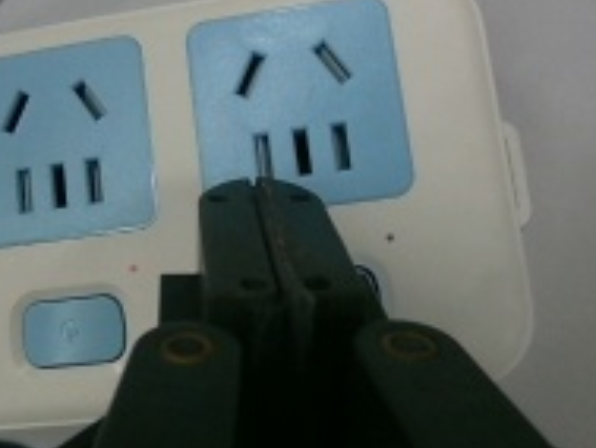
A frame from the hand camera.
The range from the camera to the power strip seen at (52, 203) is 11.4 cm.
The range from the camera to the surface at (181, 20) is 11.6 cm.
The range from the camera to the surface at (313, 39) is 11.5 cm.
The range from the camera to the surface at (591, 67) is 14.7 cm.
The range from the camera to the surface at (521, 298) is 11.3 cm.
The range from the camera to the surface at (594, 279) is 14.6 cm.
